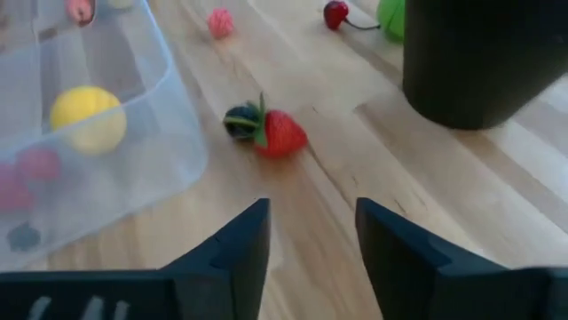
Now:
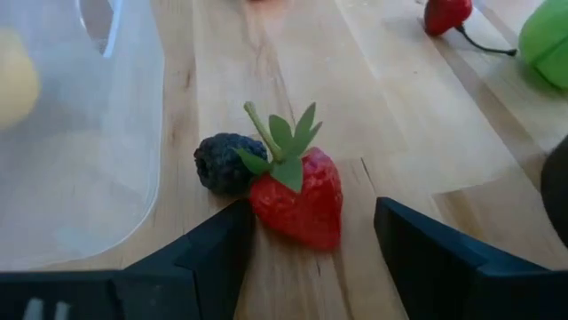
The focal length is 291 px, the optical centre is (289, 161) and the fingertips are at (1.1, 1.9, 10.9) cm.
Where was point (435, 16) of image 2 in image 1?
[330, 17]
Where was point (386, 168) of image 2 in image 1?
[324, 106]
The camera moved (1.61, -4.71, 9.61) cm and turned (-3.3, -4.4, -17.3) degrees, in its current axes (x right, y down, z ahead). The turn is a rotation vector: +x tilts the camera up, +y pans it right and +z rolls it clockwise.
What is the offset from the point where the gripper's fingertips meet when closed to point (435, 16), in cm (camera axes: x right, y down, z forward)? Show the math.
Same point in image 1: (330, 17)
Lens distortion: small
Corrected for the turn = (330, 17) rotated by (3.3, 4.4, 17.3) degrees = (400, 16)
Shift in x = 400 - 435 = -35 px
Pixels from centre = 400 - 289 = 111 px
Depth = (focal length * move right - pixels from centre * move ahead) / shift = (291 * 1.61 - 111 * 9.61) / (-35) = (468.51 - 1066.71) / (-35) = -598.2 / (-35) = 17.1 cm
Right of the camera = (x - centre x) * depth / focal length = (435 - 289) * 17.1 / 291 = 8.6 cm
Down from the camera = (y - centre y) * depth / focal length = (16 - 161) * 17.1 / 291 = -8.5 cm
Offset = (right, down, depth) - fingertips = (8.6, -8.5, 17.1) - (1.1, 1.9, 10.9) = (7.5, -10.4, 6.2) cm
Between the fingers? no
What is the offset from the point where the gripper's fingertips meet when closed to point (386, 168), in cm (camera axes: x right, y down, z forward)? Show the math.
Same point in image 1: (324, 106)
Lens distortion: small
Corrected for the turn = (324, 106) rotated by (3.3, 4.4, 17.3) degrees = (365, 104)
Shift in y = 104 - 168 = -64 px
Pixels from centre = 104 - 161 = -57 px
Depth = (focal length * move down - pixels from centre * move ahead) / shift = (291 * (-4.71) - (-57) * 9.61) / (-64) = (-1370.61 - (-547.77)) / (-64) = -822.84 / (-64) = 12.9 cm
Right of the camera = (x - centre x) * depth / focal length = (386 - 289) * 12.9 / 291 = 4.3 cm
Down from the camera = (y - centre y) * depth / focal length = (168 - 161) * 12.9 / 291 = 0.3 cm
Offset = (right, down, depth) - fingertips = (4.3, 0.3, 12.9) - (1.1, 1.9, 10.9) = (3.2, -1.6, 2.0) cm
Between the fingers? no
